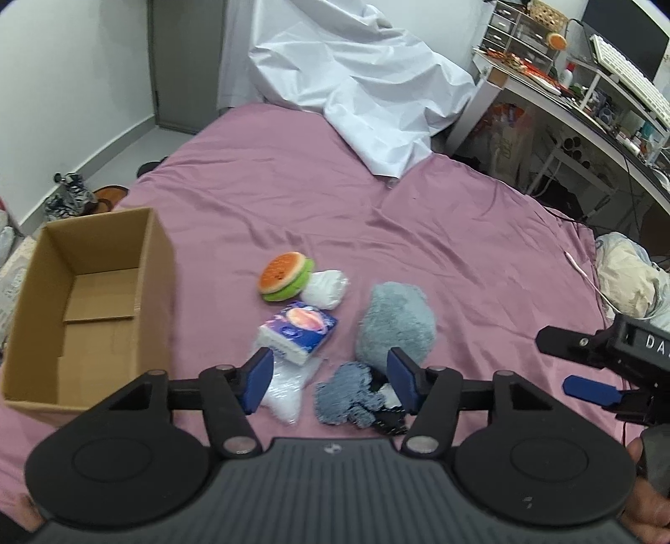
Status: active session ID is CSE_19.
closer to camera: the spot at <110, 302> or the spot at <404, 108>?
The spot at <110, 302>
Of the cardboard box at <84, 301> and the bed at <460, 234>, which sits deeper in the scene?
The bed
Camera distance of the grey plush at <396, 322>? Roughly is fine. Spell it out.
Two hundred forty-nine millimetres
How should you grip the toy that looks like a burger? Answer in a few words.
Gently, from opposite sides
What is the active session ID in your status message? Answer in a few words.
CSE_19
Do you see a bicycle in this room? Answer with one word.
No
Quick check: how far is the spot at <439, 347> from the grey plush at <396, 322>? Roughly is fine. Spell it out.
Ninety-four millimetres
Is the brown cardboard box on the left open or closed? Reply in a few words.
Open at the top
